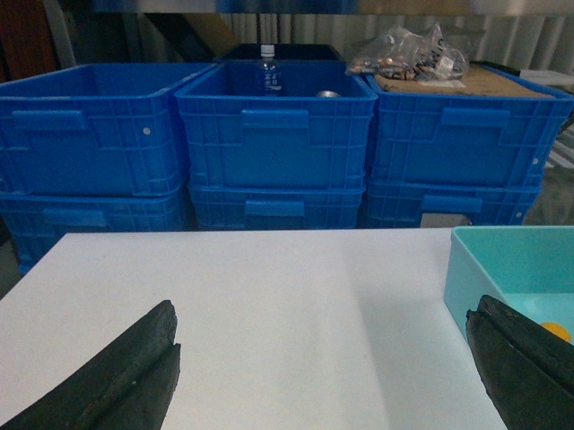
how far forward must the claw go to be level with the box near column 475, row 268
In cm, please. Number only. 22.1
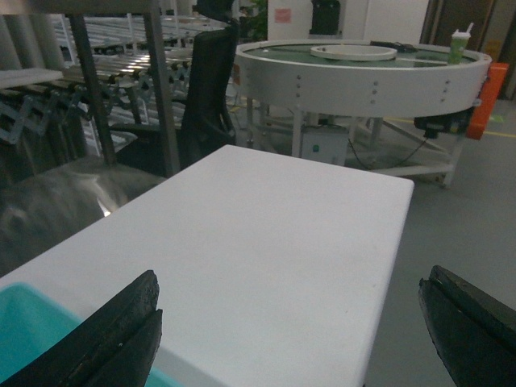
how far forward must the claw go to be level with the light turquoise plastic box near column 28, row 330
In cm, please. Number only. 13.7
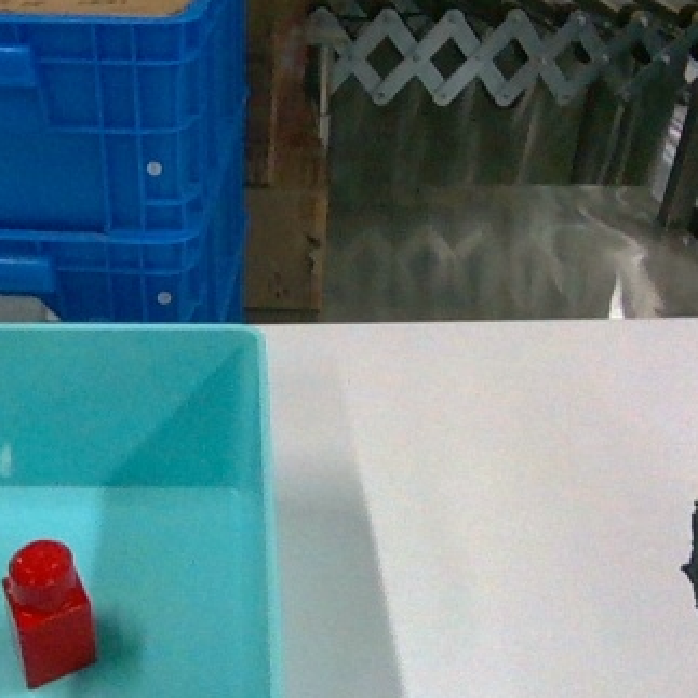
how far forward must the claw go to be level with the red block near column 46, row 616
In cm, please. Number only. 16.6
